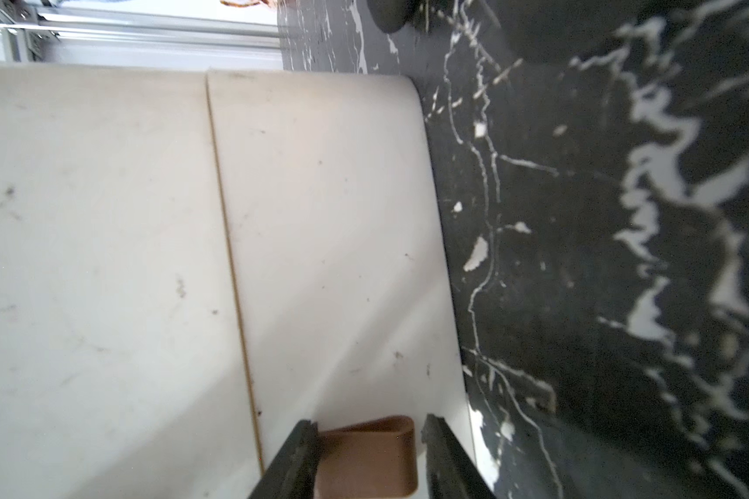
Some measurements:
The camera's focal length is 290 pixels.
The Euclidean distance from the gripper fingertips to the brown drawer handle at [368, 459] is 0.9 cm.
